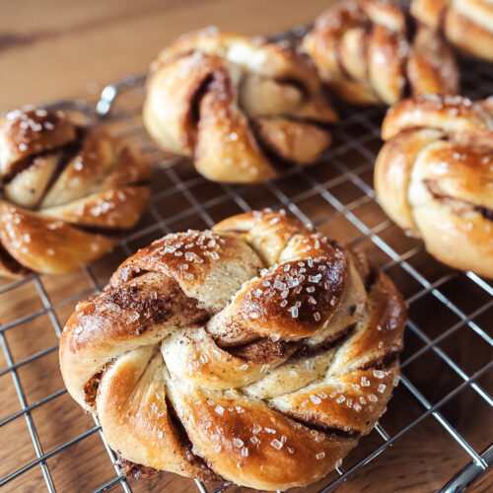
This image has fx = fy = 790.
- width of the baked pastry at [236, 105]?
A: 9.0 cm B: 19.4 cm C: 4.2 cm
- A: 9.0 cm
